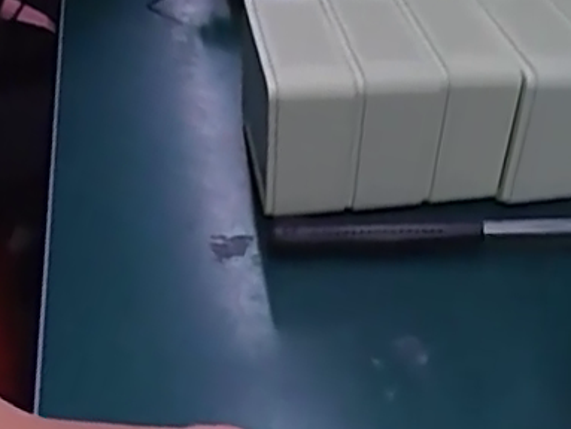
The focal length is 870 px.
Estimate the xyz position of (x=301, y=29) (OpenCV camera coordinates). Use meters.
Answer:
(0.011, -0.126, 0.586)

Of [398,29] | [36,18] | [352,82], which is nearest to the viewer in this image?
[352,82]

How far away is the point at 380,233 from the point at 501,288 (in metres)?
0.087

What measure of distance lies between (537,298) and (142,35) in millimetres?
499

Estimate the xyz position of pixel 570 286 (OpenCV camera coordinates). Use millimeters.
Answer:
(182, 46, 549)

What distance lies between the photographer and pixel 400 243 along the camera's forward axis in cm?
55.1

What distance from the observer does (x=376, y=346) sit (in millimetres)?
491

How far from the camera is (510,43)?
57.2cm

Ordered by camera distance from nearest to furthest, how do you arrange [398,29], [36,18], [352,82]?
[352,82]
[398,29]
[36,18]

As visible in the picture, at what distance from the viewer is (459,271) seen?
55.6cm

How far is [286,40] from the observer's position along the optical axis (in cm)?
57.4

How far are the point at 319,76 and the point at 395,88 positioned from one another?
0.171 feet

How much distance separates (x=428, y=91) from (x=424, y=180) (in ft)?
0.221

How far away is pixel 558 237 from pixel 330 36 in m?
0.198

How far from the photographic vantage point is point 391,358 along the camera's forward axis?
1.605ft

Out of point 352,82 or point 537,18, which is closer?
point 352,82

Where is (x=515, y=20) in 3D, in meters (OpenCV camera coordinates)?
(0.164, -0.139, 0.612)

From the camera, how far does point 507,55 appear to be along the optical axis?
560mm

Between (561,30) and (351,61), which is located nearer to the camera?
(351,61)

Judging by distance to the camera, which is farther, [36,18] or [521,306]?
[36,18]

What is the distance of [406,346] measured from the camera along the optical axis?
1.617ft

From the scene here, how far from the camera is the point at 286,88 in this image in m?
0.532

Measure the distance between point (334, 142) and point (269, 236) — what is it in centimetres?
7.4
